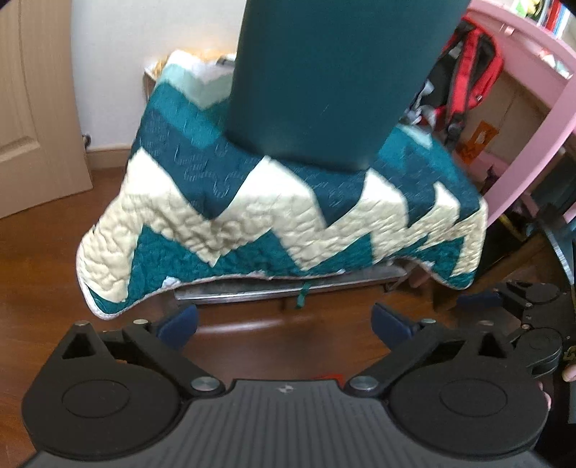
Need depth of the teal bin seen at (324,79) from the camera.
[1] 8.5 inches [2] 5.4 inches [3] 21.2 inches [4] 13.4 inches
[1] 8.5 inches
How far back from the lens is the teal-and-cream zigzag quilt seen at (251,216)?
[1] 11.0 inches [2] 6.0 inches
[1] 11.0 inches
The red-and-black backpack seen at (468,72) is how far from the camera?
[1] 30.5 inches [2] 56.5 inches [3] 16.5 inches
[3] 16.5 inches
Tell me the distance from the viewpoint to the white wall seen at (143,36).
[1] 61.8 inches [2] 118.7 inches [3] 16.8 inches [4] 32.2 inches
[3] 16.8 inches
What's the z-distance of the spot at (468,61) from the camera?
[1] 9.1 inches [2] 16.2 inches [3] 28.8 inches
[2] 16.2 inches
